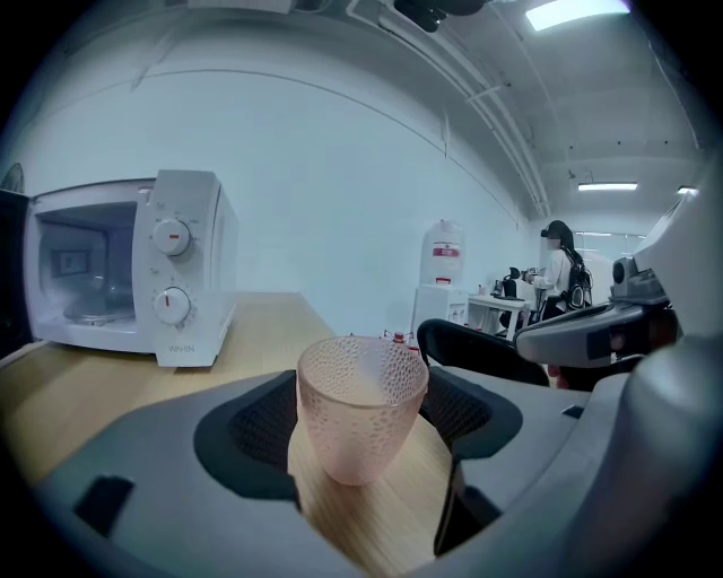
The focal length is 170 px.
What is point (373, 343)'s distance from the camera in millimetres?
104

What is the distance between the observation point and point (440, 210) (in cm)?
134.9

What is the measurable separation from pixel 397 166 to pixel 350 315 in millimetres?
1110

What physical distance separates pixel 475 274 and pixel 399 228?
1.250 meters

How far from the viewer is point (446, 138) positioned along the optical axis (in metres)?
1.307

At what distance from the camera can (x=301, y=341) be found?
31.5cm

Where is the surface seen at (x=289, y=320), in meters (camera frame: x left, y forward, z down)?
(0.191, 0.430, 0.084)

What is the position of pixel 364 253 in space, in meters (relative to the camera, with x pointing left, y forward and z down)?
(-0.016, 1.037, -0.217)

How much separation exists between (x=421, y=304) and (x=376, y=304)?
0.375 metres

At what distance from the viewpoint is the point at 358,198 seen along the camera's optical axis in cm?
97.0

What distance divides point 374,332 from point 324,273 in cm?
53.2

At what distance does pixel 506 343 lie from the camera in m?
0.297

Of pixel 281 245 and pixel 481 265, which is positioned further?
pixel 481 265

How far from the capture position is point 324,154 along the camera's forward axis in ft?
2.713

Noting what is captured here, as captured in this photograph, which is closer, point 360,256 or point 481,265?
point 360,256

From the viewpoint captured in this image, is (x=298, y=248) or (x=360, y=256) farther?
(x=360, y=256)

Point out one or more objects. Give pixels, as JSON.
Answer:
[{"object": "white microwave", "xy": [125, 271]}, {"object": "person", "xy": [558, 266]}, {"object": "pink dimpled cup", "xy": [362, 408]}]

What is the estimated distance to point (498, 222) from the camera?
6.723ft
